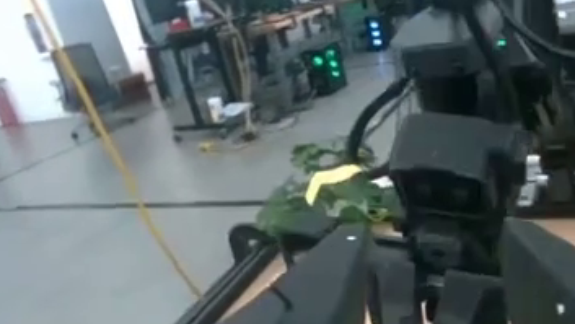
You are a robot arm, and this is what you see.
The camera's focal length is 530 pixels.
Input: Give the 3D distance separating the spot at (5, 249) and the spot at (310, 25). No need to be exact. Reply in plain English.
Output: I'd say 10 feet.
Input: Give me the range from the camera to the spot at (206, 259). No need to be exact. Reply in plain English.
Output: That's 8 feet.
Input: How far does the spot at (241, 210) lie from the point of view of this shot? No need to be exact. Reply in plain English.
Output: Roughly 10 feet from the viewpoint.
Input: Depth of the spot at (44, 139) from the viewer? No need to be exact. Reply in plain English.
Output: That's 18 feet.
